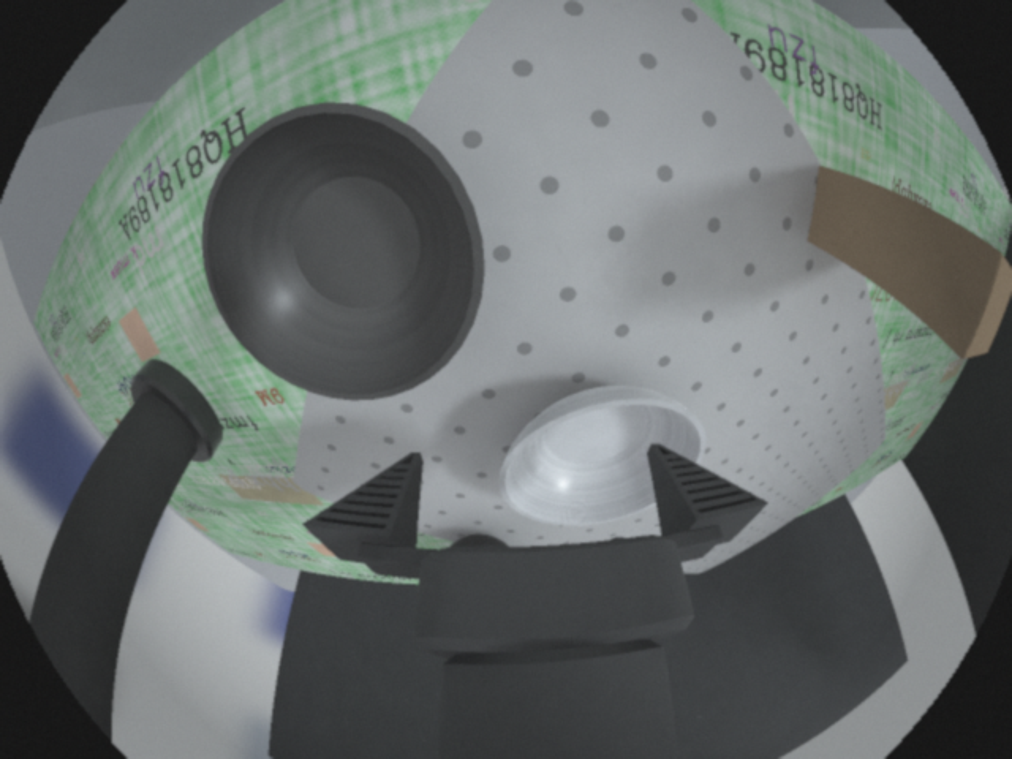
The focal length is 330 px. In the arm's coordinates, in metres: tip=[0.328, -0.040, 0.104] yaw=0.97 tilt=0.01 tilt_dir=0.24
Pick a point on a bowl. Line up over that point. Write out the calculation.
Bowl: at (595, 456)
Spot straight below the gripper: (535, 427)
Offset right in the image: about 0.039 m
Offset up in the image: about -0.050 m
Image right, in the arm's axes = (cos(yaw), sin(yaw)) = (cos(0.97), sin(0.97)) = (0.565, 0.825)
Image up, in the arm's axes = (-sin(yaw), cos(yaw)) = (-0.825, 0.565)
Move = offset right * image right + offset up * image up = 0.039 * (0.565, 0.825) + (-0.050) * (-0.825, 0.565) = (0.063, 0.004) m
New position = tip + move = (0.328, -0.040) + (0.063, 0.004) = (0.391, -0.036) m
Distance to move = sqrt(0.063^2 + 0.004^2) = 0.063 m
Lined up before moving (within 0.02 m)? 0.063 >= 0.02, so no
